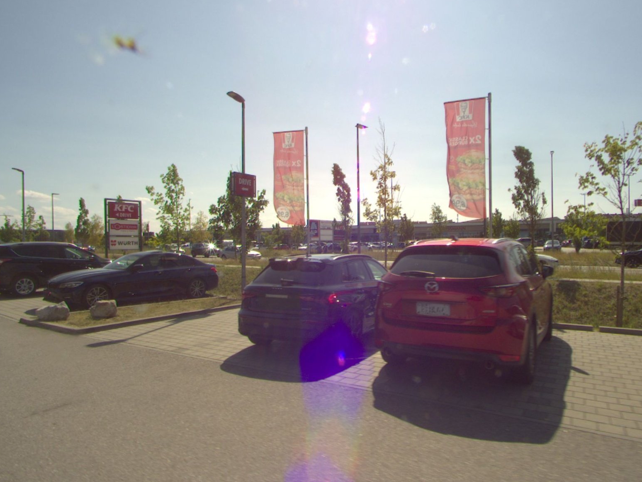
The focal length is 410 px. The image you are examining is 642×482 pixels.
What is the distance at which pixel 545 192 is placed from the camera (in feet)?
63.4

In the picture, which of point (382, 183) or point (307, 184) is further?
point (307, 184)

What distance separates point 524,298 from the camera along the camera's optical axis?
4217 millimetres

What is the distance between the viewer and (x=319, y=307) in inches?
213

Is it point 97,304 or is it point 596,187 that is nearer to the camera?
point 97,304

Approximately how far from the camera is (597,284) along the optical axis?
14.1 m

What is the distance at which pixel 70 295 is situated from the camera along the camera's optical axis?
10390 mm

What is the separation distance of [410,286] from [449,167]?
34.6ft

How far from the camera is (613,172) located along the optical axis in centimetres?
1049

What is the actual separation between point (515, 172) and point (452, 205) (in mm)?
8080

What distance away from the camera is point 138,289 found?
11.5 metres

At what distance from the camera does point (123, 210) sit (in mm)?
29660

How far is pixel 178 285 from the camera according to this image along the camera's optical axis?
40.8 feet

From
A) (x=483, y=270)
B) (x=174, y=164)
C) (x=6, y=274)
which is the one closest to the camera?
(x=483, y=270)

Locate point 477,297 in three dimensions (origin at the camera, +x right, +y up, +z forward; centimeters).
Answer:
(161, -56, 410)

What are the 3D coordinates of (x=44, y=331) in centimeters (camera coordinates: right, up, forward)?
(-515, -163, 794)

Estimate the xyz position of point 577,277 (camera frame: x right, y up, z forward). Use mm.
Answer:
(11324, -1570, 17244)

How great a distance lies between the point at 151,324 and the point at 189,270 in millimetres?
4330

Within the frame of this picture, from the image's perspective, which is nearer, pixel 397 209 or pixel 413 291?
pixel 413 291

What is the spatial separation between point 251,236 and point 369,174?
7095mm

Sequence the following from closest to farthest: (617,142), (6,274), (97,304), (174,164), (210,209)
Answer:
(97,304) < (617,142) < (6,274) < (210,209) < (174,164)

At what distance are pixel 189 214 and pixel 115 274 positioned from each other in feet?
40.3

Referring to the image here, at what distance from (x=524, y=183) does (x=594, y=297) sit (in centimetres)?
814
